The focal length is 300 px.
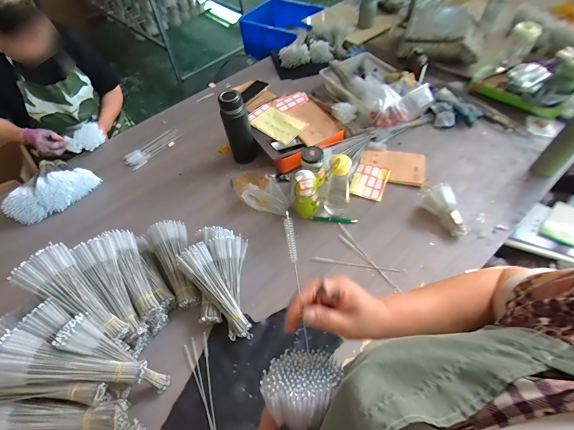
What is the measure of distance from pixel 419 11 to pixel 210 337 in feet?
5.48

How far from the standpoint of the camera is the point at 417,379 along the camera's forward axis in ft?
0.76

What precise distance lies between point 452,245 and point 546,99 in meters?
0.82

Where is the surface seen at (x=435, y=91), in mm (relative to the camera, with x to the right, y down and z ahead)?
(572, -478, 1148)

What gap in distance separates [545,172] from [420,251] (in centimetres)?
55.7

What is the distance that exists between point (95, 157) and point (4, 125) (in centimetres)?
32.4

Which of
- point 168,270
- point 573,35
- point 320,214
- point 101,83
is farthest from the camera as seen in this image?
point 573,35

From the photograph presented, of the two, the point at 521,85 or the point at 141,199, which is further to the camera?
the point at 521,85

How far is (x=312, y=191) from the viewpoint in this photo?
773 mm

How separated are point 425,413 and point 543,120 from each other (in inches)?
53.20

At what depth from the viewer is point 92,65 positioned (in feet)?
3.78

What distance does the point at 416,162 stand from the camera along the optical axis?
0.96 meters

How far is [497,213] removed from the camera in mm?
858

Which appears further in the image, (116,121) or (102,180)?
(116,121)

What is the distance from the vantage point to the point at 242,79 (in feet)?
4.13

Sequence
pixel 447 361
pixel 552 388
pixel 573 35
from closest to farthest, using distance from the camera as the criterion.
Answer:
pixel 552 388 < pixel 447 361 < pixel 573 35

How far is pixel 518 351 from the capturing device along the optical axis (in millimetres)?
214

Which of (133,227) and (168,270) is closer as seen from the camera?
(168,270)

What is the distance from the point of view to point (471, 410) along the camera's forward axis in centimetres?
19.6

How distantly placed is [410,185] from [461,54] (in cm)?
84.3

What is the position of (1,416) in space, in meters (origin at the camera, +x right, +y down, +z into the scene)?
(-0.497, 0.350, 0.518)

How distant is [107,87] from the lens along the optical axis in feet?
4.01

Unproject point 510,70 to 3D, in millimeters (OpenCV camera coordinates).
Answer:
(1011, -656, 1347)
